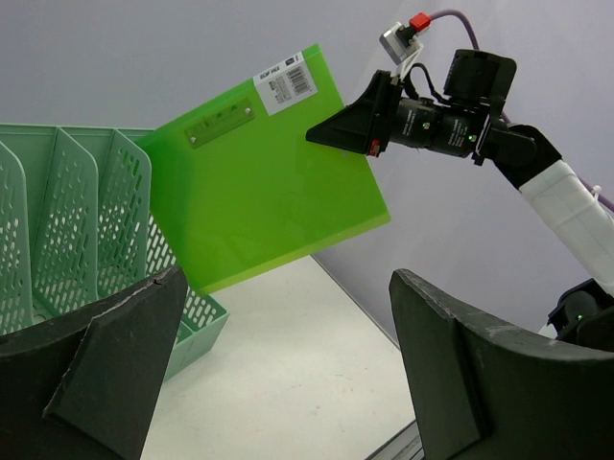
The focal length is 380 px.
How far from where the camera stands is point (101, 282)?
604 mm

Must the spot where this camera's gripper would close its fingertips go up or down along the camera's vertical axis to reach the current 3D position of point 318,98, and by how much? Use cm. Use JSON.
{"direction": "up", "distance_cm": 18.5}

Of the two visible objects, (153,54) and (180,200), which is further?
(153,54)

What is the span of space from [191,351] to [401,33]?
0.52m

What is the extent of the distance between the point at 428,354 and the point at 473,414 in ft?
0.09

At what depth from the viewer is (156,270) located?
2.146ft

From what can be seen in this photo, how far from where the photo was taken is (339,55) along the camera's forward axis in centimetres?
96.3

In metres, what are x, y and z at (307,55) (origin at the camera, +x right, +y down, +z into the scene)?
(0.009, -0.216, 0.453)

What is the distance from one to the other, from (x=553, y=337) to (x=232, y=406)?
18.39 inches

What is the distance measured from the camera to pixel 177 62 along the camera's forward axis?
2.418 feet

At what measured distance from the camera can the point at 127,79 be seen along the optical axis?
702 millimetres

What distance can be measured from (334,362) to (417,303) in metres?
0.69

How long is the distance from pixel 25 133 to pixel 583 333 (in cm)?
69.8

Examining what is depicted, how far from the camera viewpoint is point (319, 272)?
1.03 m

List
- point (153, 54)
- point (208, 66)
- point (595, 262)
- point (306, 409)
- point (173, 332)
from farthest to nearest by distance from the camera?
point (208, 66) → point (153, 54) → point (306, 409) → point (595, 262) → point (173, 332)

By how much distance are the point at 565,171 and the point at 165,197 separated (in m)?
0.51

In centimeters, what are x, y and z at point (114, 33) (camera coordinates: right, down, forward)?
(-31.9, -34.6, 64.2)

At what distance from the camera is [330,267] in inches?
44.47

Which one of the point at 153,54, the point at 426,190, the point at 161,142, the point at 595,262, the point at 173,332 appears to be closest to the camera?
the point at 173,332

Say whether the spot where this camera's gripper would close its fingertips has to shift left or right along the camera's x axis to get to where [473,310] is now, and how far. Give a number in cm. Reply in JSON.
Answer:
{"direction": "right", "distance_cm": 5.2}

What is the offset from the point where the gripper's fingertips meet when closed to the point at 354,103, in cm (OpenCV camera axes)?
(7.1, -17.3, 30.3)

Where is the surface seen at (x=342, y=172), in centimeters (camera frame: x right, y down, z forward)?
(5.4, -7.8, 48.7)

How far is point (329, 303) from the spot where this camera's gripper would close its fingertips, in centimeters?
79.9

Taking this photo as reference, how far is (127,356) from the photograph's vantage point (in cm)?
10.2

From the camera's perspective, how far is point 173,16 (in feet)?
2.23

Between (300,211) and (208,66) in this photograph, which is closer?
(300,211)
